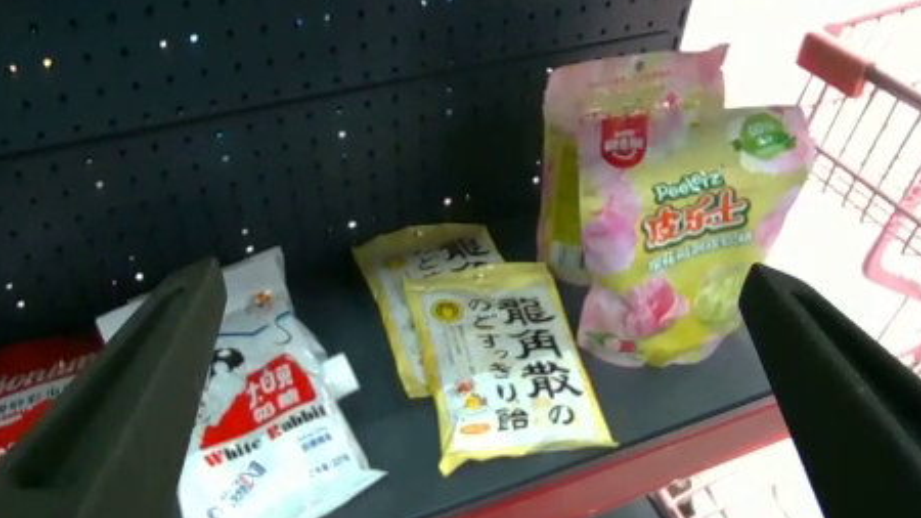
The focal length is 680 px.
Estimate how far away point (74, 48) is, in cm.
46.4
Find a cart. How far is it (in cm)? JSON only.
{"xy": [895, 84], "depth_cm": 47.2}
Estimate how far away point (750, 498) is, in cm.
89.1
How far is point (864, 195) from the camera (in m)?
0.540
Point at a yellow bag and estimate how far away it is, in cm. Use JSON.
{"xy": [504, 365], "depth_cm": 52.7}
